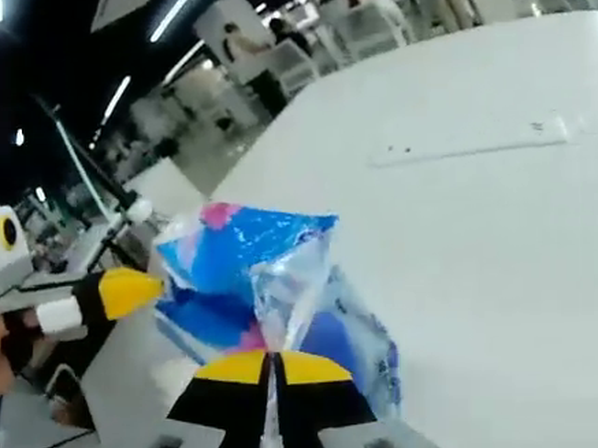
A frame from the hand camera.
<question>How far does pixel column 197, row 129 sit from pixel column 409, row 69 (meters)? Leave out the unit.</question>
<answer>4.53</answer>
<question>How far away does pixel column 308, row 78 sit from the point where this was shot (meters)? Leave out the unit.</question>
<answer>2.64</answer>
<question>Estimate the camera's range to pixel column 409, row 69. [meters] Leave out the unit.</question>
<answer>0.60</answer>
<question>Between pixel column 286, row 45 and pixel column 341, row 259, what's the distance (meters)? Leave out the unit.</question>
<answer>2.73</answer>
